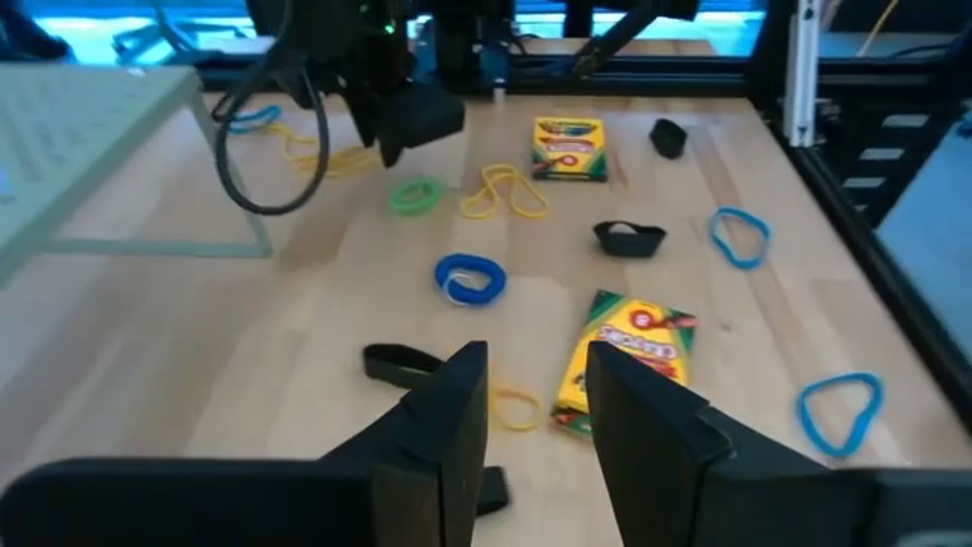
If the gripper's fingertips are the origin and the axes are the camera's (x right, y up, z backward), what are the blue coil's coordinates in inches? -> (-0.9, 0.7, -10.8)
What is the position of the black clip relative to the gripper's fingertip point, as x, y, z in inches with camera axes x right, y up, z backward? -> (3.9, 2.1, -11.1)
